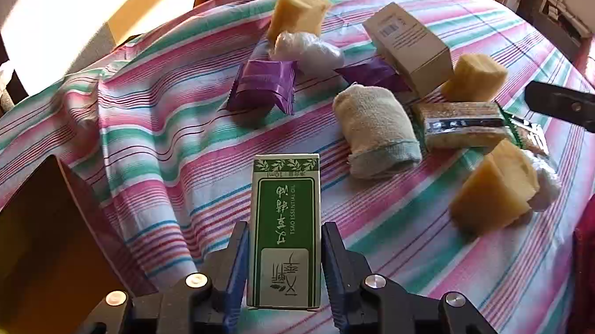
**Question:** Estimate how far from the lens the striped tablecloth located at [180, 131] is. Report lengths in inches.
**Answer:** 9.0

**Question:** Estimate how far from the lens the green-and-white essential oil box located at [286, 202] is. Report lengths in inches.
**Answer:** 4.7

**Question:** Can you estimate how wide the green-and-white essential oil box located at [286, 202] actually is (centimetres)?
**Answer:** 3.0

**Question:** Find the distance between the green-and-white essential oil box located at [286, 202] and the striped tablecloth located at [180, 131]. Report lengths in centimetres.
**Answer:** 15.0

